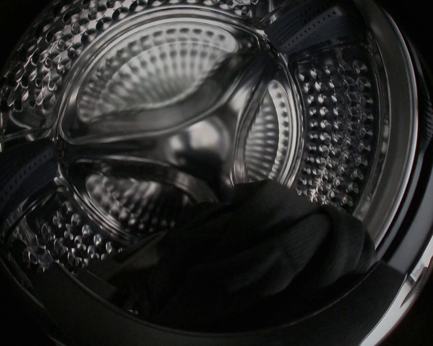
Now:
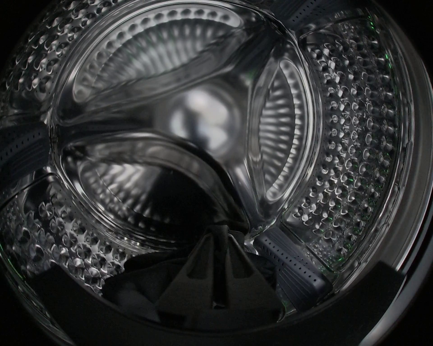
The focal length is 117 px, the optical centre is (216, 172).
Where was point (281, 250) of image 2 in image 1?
hidden
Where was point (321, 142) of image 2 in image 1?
[304, 153]
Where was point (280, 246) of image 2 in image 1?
hidden
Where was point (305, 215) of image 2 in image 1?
hidden
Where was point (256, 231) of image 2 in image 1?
hidden
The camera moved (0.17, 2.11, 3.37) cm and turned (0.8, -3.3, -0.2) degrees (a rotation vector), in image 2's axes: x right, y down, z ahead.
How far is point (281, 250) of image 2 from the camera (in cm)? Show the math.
Same point in image 1: hidden, so can't triangulate
Estimated depth ≈ 15.3 cm
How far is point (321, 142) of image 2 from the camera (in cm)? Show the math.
Same point in image 1: (304, 153)
Lens distortion: too large to triangulate
Estimated depth ≈ 18.6 cm
